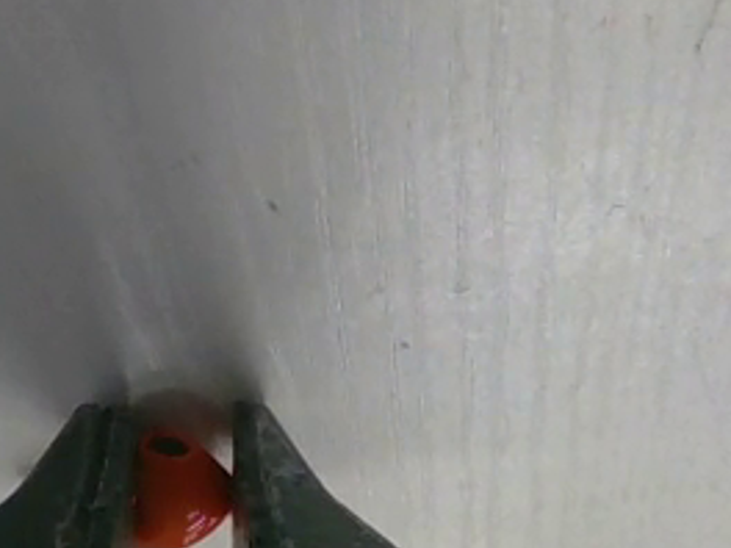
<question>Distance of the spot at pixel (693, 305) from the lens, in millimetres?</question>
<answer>It's about 138 mm away.</answer>
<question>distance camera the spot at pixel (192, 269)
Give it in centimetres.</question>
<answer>That's 12.8 cm.</answer>
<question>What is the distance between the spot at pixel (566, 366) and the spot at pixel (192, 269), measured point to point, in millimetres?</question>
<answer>They're about 50 mm apart.</answer>
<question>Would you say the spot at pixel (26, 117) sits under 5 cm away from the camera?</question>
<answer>No</answer>
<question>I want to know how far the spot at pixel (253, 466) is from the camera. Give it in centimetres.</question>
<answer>Roughly 11.6 cm.</answer>
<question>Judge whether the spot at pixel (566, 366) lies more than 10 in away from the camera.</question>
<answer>No</answer>
